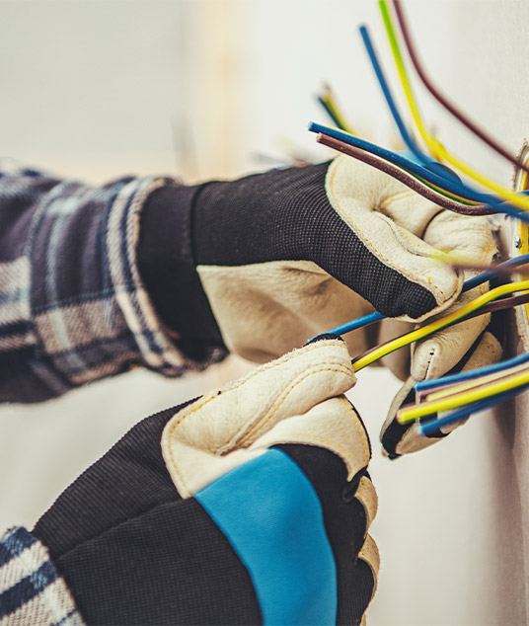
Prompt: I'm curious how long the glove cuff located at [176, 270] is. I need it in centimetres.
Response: 11.0 cm.

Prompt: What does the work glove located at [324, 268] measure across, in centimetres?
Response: 9.7 cm.

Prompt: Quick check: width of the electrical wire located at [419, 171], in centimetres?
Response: 0.4 cm.

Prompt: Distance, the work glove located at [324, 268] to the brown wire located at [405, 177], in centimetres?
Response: 6.3 cm.

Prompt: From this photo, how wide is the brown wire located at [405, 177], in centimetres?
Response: 0.4 cm.

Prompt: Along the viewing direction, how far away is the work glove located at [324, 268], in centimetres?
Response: 42.6 cm.

